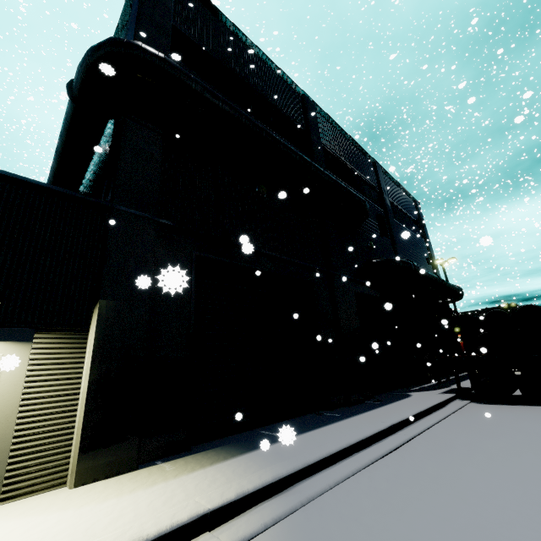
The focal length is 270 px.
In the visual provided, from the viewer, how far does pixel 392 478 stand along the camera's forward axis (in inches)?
166

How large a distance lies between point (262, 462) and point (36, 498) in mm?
3250

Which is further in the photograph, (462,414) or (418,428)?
(462,414)

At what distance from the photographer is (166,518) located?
295 cm

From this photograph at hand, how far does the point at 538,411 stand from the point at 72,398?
38.5 ft

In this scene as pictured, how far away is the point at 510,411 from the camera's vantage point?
811cm

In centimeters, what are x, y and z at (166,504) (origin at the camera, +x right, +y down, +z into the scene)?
(-129, 291, 337)

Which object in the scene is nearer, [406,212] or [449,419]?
[449,419]

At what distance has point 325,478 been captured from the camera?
4211mm

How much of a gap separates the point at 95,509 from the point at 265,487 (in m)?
2.14

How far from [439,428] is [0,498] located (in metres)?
8.62

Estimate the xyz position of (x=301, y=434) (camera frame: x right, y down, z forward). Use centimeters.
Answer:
(70, 371, 611)

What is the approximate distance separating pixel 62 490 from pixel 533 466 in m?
7.29

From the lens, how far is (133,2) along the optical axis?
867 cm

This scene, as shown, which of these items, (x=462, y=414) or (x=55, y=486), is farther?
(x=462, y=414)

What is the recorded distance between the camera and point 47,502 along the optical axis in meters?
3.65

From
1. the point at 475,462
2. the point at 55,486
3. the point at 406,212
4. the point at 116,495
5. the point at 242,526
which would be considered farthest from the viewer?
the point at 406,212

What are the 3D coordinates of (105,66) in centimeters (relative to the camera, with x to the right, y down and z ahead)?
(-198, -244, 323)

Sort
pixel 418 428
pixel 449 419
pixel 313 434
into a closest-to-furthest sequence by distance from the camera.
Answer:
pixel 313 434 < pixel 418 428 < pixel 449 419

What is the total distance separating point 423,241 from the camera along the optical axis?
23438 mm

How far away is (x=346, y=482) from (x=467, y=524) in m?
1.66

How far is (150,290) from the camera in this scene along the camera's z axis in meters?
5.70

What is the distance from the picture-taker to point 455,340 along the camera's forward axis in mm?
20797
